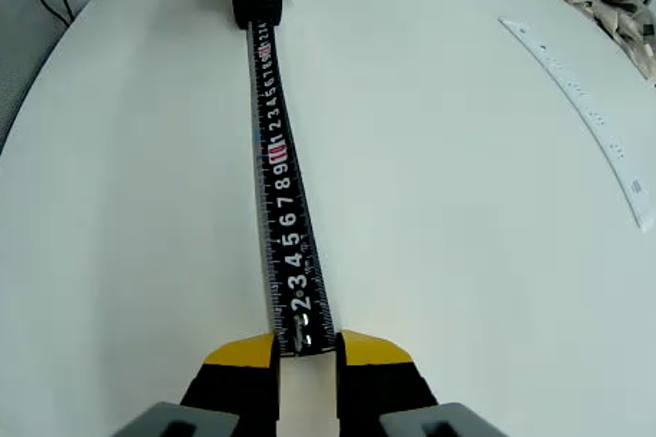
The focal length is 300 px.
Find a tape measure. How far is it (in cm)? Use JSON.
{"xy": [302, 325], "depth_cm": 11.6}
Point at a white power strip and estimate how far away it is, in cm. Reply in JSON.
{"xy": [539, 52], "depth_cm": 25.5}
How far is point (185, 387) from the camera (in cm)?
11.1
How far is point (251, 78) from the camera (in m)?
0.202
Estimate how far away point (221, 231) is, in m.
0.150
